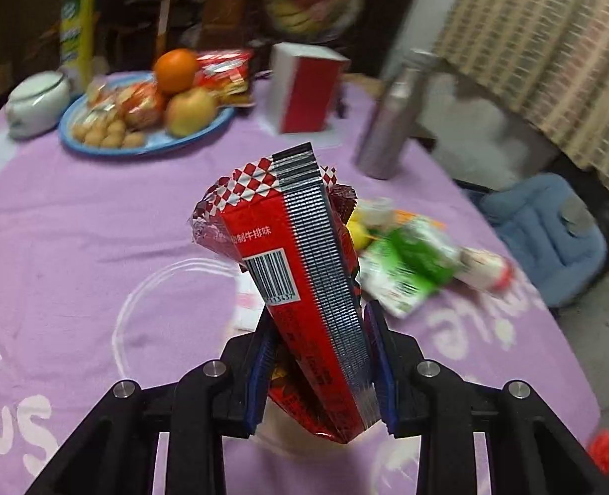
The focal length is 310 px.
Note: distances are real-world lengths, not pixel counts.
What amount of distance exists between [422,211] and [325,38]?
38.7cm

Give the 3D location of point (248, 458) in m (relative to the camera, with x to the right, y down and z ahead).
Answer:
(-0.045, 0.160, 0.190)

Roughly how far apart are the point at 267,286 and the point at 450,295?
324 mm

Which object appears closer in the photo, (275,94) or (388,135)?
(388,135)

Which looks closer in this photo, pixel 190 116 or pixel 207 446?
pixel 207 446

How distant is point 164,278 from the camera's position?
278 millimetres

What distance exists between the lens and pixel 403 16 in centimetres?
134.4

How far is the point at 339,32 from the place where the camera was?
0.497 metres

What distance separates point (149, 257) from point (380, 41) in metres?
1.817

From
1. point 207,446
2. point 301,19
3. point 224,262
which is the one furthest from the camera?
point 301,19

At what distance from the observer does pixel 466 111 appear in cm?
117.8

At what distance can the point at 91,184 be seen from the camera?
329mm

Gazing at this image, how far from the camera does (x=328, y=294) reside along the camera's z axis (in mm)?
83

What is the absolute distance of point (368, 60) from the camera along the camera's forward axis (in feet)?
5.178

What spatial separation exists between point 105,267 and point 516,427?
0.331 meters

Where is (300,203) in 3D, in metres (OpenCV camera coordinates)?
(-0.001, -0.011, 0.074)

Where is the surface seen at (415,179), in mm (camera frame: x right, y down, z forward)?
(191, -117, 499)

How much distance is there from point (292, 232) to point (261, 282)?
17mm

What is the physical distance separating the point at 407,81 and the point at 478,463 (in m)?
0.474

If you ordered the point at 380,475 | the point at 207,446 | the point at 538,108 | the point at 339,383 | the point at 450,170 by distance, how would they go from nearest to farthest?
the point at 207,446, the point at 339,383, the point at 380,475, the point at 538,108, the point at 450,170

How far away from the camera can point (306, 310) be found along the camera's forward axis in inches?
3.32

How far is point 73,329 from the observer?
215mm

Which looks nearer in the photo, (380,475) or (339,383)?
(339,383)
